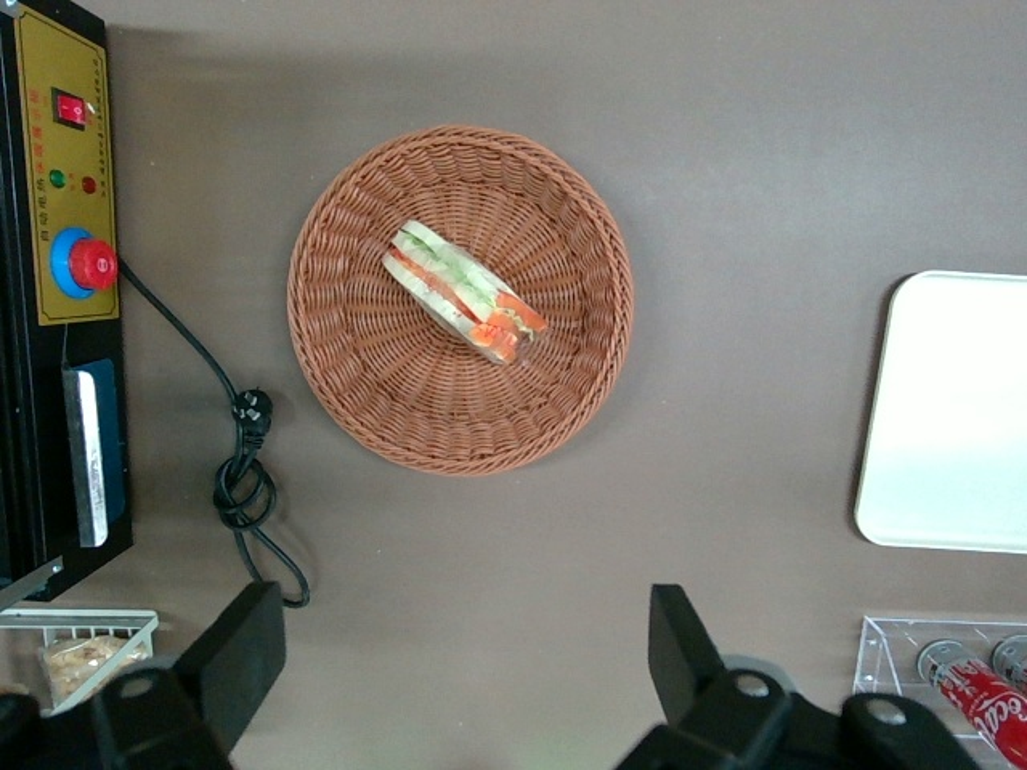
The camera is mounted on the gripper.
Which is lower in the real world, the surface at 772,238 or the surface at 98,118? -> the surface at 772,238
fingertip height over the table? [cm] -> about 43.3 cm
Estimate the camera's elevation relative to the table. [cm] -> about 58.4 cm
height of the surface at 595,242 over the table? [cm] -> about 4.6 cm
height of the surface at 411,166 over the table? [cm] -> about 3.8 cm
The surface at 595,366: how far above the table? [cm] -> about 4.5 cm
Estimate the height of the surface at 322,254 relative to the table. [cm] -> about 3.9 cm
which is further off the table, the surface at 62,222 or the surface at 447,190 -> the surface at 62,222
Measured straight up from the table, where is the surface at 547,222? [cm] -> about 1.6 cm
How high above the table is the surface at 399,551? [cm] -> about 0.0 cm
